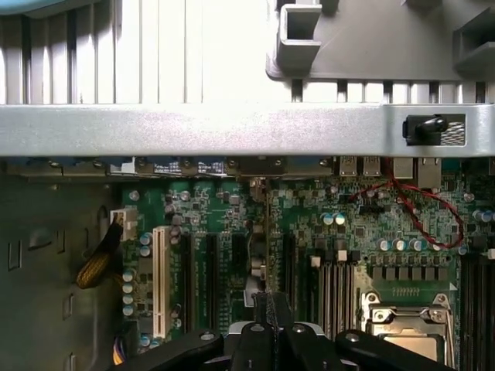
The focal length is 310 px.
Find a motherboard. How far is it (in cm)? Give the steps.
Pixel: (336, 243)
Edge pixels: (123, 264), (485, 264)
Apparent span = 485 - 123 = 362 px
Actual span ~ 28.8 cm
Depth = focal length * actual span / apparent span = 310 * 28.8 / 362 = 24.7 cm
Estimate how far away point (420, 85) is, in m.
0.26
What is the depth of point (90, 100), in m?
0.26
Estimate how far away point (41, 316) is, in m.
0.17
